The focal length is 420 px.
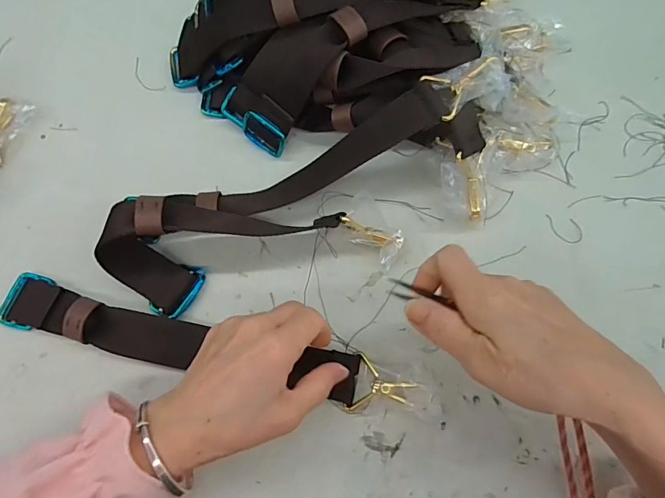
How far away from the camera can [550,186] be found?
37.6 cm

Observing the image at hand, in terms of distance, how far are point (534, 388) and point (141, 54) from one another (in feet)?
1.509

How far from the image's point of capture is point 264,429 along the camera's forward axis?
0.235 metres

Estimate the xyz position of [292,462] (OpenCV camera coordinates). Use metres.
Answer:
(-0.028, 0.153, 0.300)

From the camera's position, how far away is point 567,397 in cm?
19.9

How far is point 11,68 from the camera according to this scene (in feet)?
1.372

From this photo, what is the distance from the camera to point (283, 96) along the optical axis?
0.361 meters

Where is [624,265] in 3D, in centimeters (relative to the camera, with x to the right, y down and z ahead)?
(24.2, 1.3, 34.7)

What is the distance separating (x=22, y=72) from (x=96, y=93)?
0.075m

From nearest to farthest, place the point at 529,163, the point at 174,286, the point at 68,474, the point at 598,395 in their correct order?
the point at 598,395 < the point at 68,474 < the point at 174,286 < the point at 529,163

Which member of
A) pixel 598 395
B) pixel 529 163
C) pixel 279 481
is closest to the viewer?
pixel 598 395

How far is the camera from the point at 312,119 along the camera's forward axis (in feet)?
1.258

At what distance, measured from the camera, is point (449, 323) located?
22.9 cm

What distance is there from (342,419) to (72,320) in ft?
0.701

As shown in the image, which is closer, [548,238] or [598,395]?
[598,395]

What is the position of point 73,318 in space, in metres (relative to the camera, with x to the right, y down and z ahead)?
(-0.192, 0.052, 0.311)

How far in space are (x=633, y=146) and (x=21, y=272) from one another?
551 mm

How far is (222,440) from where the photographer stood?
230mm

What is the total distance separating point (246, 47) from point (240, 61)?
13 mm

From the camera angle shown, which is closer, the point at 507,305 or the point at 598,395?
the point at 598,395

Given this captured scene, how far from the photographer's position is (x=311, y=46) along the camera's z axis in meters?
0.348

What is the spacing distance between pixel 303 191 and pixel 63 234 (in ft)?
0.709

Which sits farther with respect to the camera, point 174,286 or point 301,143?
point 301,143
